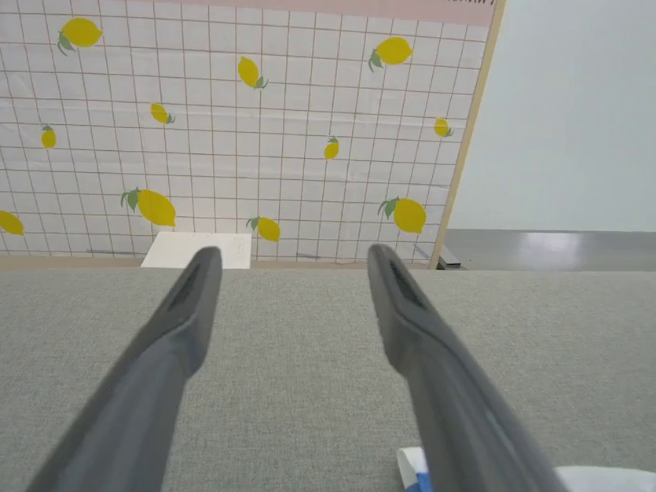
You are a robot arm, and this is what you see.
Question: Depth check: which is nearer the camera, the surface at [119, 234] or the surface at [1, 303]? Answer in a sentence.
Answer: Looking at the surface at [119, 234] and the surface at [1, 303], the camera sits closer to the surface at [1, 303].

Question: Depth check: which is nearer the camera, the surface at [125, 170] or the surface at [438, 192]? Answer in a sentence.
Answer: Looking at the surface at [125, 170] and the surface at [438, 192], the camera sits closer to the surface at [125, 170].

Question: Depth check: which is nearer the camera, the surface at [564, 135] or the surface at [221, 475]? Answer in a sentence.
Answer: Looking at the surface at [564, 135] and the surface at [221, 475], the camera sits closer to the surface at [221, 475].

